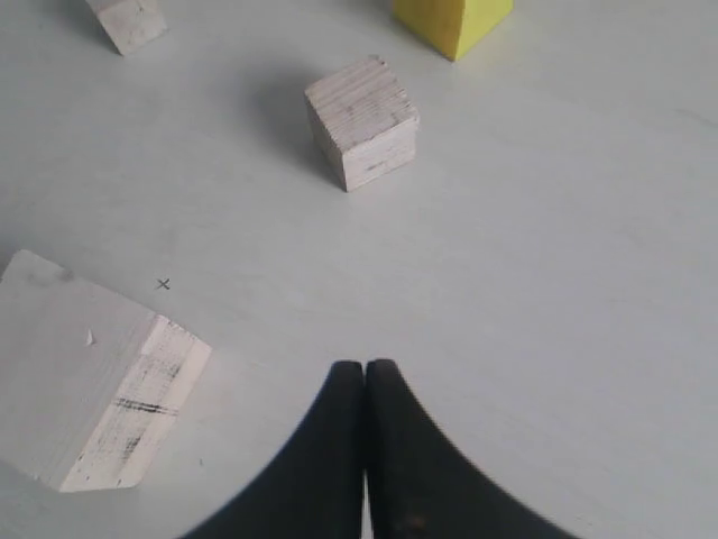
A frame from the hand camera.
When you look at this photo, can you tell me which of the two, the spot at [660, 344] or the spot at [103, 194], is positioned farther away from the camera that took it?
spot at [103, 194]
Report the depth value at the spot at [541, 210]. Measure in centimeters. Roughly is fine. Number only.
34
Checking: how far is the spot at [410, 115] from my camera right now, in centimeters? Roughly is fine. Number only.
31
How far off is the spot at [434, 392] from whoever took this picture, in centimeters? Roughly is fine. Number only.
31
Along the viewing direction, how far away is the spot at [268, 257], in centimeters? Roughly is fine. Number only.
34
Please compute the straight-line distance between the spot at [268, 257] and the spot at [410, 115]. Measure in centimeters. Roughly is fine. Number only.
12
Say the depth of the spot at [309, 384]. Measure in centimeters. Roughly is fine. Number only.
31
Tell me how far it is between the spot at [103, 194] and the spot at [541, 210]. Measure in centimeters. Roughly is fine. Number only.
28
